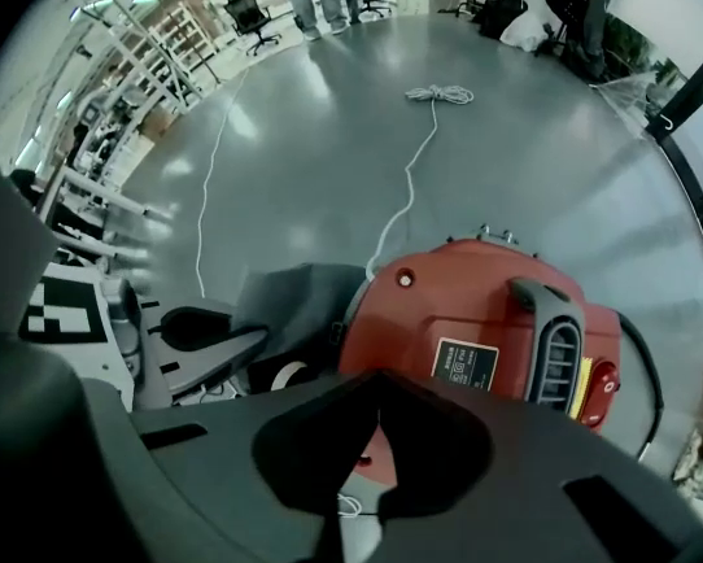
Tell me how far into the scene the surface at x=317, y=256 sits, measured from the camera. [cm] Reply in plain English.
Relative to the camera, the surface at x=317, y=256 sits at a depth of 62.8 centimeters.
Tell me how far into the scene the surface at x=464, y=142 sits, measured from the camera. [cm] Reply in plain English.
The range from the camera to the surface at x=464, y=142 is 56.1 centimeters.
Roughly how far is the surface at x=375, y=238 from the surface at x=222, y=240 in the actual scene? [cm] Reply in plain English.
The surface at x=222, y=240 lies at a distance from the surface at x=375, y=238 of about 63.9 centimeters.
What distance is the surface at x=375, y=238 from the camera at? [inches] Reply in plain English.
The depth of the surface at x=375, y=238 is 23.1 inches.
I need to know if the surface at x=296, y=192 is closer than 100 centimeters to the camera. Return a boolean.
True
